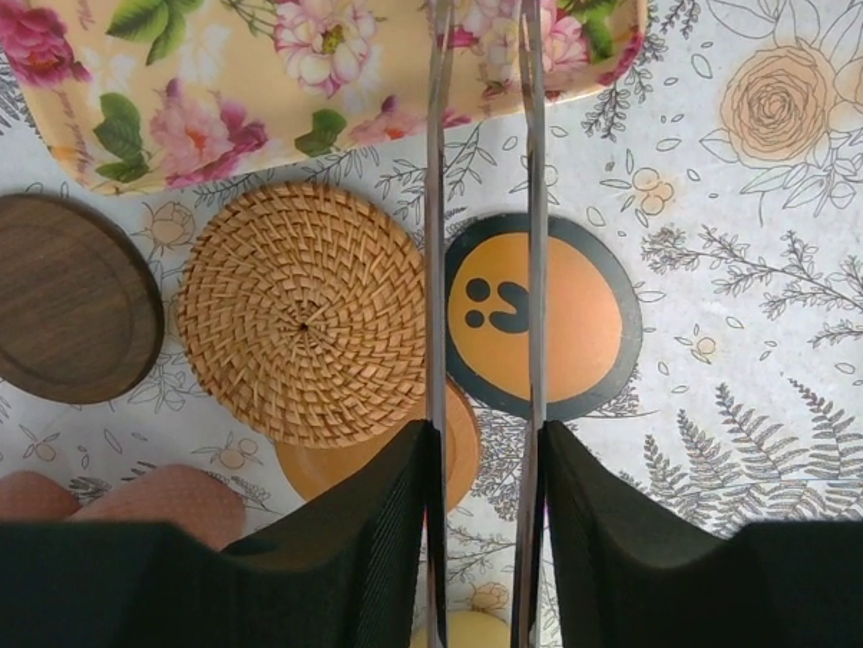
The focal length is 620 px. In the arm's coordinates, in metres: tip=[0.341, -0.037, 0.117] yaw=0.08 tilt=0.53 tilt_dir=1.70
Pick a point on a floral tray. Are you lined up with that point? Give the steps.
Floral tray: pixel (188, 91)
Spot straight below the gripper: (500, 308)
Error right in the picture ≈ -0.113 m
Error up in the picture ≈ 0.082 m
Picture right, in the arm's axes = (cos(yaw), sin(yaw)) = (cos(0.08), sin(0.08)) = (0.997, 0.080)
Picture up, in the arm's axes = (-sin(yaw), cos(yaw)) = (-0.080, 0.997)
Move = error right × picture right + error up × picture up = -0.113 × (0.997, 0.080) + 0.082 × (-0.080, 0.997) = (-0.119, 0.073) m
Goal = tip + move = (0.341, -0.037) + (-0.119, 0.073) = (0.222, 0.036) m
Distance to move = √((-0.119)² + 0.073²) = 0.140 m
Lined up (within 0.02 m)? 0.140 ≥ 0.02, so no
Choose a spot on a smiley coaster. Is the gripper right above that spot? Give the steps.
Smiley coaster: pixel (594, 314)
Spot straight below the gripper: (500, 308)
Error right in the picture ≈ 0.038 m
Error up in the picture ≈ -0.002 m
Picture right, in the arm's axes = (cos(yaw), sin(yaw)) = (cos(0.08), sin(0.08)) = (0.997, 0.080)
Picture up, in the arm's axes = (-sin(yaw), cos(yaw)) = (-0.080, 0.997)
Move = error right × picture right + error up × picture up = 0.038 × (0.997, 0.080) + (-0.002) × (-0.080, 0.997) = (0.038, 0.001) m
Goal = tip + move = (0.341, -0.037) + (0.038, 0.001) = (0.379, -0.036) m
Distance to move = √(0.038² + 0.001²) = 0.038 m
Lined up (within 0.02 m)? 0.038 ≥ 0.02, so no
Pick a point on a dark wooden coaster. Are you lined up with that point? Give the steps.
Dark wooden coaster: pixel (49, 288)
Spot straight below the gripper: (500, 308)
Error right in the picture ≈ -0.183 m
Error up in the picture ≈ 0.008 m
Picture right, in the arm's axes = (cos(yaw), sin(yaw)) = (cos(0.08), sin(0.08)) = (0.997, 0.080)
Picture up, in the arm's axes = (-sin(yaw), cos(yaw)) = (-0.080, 0.997)
Move = error right × picture right + error up × picture up = -0.183 × (0.997, 0.080) + 0.008 × (-0.080, 0.997) = (-0.183, -0.007) m
Goal = tip + move = (0.341, -0.037) + (-0.183, -0.007) = (0.158, -0.044) m
Distance to move = √((-0.183)² + (-0.007)²) = 0.183 m
Lined up (within 0.02 m)? 0.183 ≥ 0.02, so no
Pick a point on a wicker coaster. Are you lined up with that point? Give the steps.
Wicker coaster: pixel (303, 314)
Spot straight below the gripper: (500, 308)
Error right in the picture ≈ -0.077 m
Error up in the picture ≈ -0.001 m
Picture right, in the arm's axes = (cos(yaw), sin(yaw)) = (cos(0.08), sin(0.08)) = (0.997, 0.080)
Picture up, in the arm's axes = (-sin(yaw), cos(yaw)) = (-0.080, 0.997)
Move = error right × picture right + error up × picture up = -0.077 × (0.997, 0.080) + (-0.001) × (-0.080, 0.997) = (-0.077, -0.007) m
Goal = tip + move = (0.341, -0.037) + (-0.077, -0.007) = (0.264, -0.044) m
Distance to move = √((-0.077)² + (-0.007)²) = 0.077 m
Lined up (within 0.02 m)? 0.077 ≥ 0.02, so no
